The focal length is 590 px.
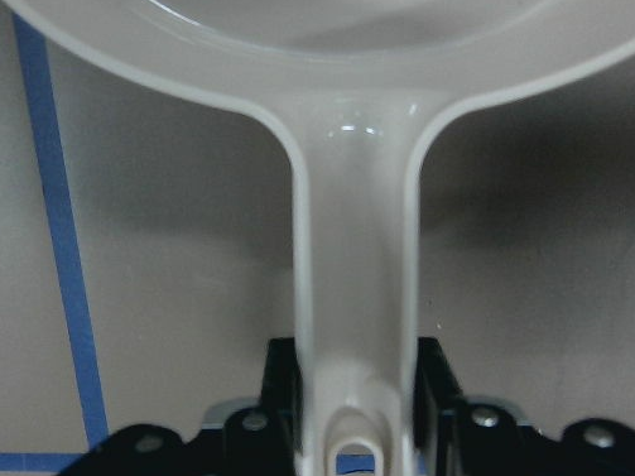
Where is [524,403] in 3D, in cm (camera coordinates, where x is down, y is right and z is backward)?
(6.5, 8.2, -23.5)

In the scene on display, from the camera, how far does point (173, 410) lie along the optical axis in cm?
24.2

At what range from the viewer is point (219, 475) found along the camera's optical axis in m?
0.09

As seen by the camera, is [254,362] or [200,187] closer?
[200,187]

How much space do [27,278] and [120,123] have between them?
7.3 cm

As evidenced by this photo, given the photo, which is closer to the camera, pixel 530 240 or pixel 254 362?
pixel 530 240

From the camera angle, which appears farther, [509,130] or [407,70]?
[509,130]

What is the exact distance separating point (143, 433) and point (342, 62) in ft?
0.42

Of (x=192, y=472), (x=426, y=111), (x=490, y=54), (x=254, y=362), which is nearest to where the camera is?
(x=192, y=472)

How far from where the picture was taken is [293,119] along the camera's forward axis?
15.1cm

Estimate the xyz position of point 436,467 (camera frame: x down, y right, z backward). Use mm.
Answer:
(48, 25, -125)

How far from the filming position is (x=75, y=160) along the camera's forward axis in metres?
0.21

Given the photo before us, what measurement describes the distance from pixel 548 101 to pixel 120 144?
14.8 cm

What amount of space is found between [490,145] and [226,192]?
3.70 inches

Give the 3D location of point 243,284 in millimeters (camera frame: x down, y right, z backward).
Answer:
(18, -28, -223)

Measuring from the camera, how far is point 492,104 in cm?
13.9

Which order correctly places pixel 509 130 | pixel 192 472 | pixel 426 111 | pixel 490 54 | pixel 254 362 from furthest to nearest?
pixel 254 362 → pixel 509 130 → pixel 490 54 → pixel 426 111 → pixel 192 472

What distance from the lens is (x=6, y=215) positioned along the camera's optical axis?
0.22 meters

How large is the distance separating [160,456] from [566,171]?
165 millimetres

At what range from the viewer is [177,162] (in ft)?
0.69

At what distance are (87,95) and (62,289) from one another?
0.08m

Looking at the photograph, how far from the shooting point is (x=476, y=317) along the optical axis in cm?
22.4

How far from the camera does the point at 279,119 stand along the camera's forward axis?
0.472 feet
